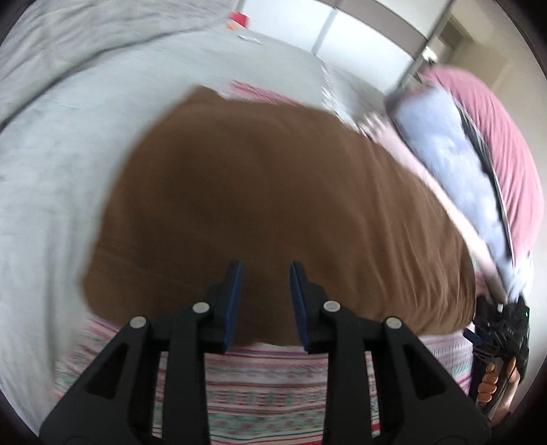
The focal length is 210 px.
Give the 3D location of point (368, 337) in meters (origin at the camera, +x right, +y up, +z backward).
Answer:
(0.040, -0.045, -0.067)

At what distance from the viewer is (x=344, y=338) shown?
6.2 centimetres

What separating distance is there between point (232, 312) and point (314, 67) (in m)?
1.001

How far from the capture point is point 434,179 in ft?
1.388

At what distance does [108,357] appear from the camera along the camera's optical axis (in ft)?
0.155

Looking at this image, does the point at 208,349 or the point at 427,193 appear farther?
the point at 427,193

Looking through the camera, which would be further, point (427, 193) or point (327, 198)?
point (427, 193)

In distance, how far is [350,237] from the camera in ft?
0.640

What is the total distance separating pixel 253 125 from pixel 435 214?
382mm

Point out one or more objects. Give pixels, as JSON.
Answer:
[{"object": "folded brown fleece garment", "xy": [274, 205]}]

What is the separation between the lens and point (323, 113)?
0.307m

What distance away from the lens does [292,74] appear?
1.869 ft

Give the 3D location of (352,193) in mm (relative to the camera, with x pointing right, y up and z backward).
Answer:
(101, 32, -231)

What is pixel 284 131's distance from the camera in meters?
0.237

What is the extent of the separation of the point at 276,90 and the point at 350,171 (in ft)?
1.120

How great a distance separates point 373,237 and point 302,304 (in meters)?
0.162

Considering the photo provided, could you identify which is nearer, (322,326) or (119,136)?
(322,326)

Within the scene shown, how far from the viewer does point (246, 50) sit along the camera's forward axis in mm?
568
